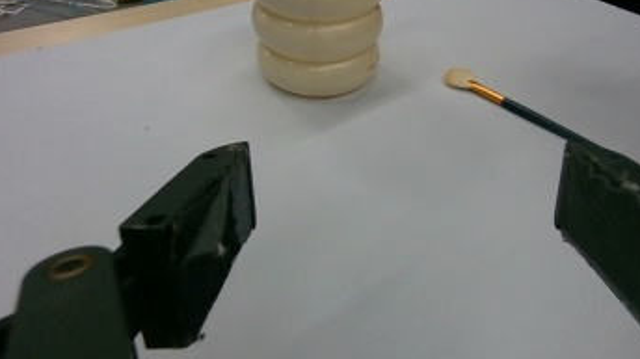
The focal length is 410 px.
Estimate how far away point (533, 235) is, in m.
0.24
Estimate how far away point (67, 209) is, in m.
0.23
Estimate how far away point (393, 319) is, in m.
0.20
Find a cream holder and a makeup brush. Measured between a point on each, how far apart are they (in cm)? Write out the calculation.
Cream holder: pixel (317, 10), depth ≈ 27.2 cm
Makeup brush: pixel (460, 77), depth ≈ 35.4 cm
Difference across the image ≈ 11.9 cm
Depth difference = 35.4 - 27.2 = 8.2 cm
Total distance = √(difference across the image² + depth difference²) = √(11.9² + 8.2²) = 14.5 cm
